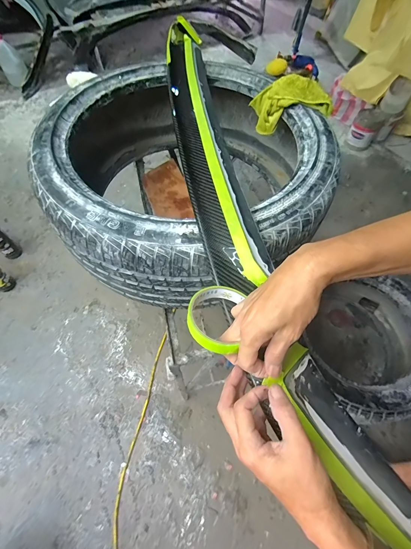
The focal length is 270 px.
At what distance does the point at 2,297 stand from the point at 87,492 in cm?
96.3

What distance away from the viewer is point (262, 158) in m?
0.890

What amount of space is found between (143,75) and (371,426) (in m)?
1.436

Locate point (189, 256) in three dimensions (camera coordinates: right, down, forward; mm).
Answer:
(-25, -30, 432)

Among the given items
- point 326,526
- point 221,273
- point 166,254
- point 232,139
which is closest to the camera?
point 326,526

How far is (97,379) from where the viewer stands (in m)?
1.116

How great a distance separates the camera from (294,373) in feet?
1.019

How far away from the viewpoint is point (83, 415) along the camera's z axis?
105.6 cm

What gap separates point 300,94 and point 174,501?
4.237ft

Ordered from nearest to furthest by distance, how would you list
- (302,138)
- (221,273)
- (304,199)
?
(221,273) → (304,199) → (302,138)

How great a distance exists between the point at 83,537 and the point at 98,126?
1364mm

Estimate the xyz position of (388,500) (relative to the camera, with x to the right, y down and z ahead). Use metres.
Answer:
(0.188, 0.231, 0.272)

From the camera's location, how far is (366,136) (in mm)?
1937

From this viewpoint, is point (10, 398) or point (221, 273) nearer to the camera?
point (221, 273)

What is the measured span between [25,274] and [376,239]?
1.590 meters

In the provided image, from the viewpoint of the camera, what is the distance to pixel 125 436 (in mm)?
1016

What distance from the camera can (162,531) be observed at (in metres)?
0.885

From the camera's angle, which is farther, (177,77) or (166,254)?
(177,77)

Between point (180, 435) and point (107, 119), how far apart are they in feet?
3.771

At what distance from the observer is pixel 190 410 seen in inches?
42.41

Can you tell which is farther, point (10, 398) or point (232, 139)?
point (10, 398)

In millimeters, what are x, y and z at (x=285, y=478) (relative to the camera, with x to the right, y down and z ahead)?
(71, 179, 234)

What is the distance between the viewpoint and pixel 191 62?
656mm
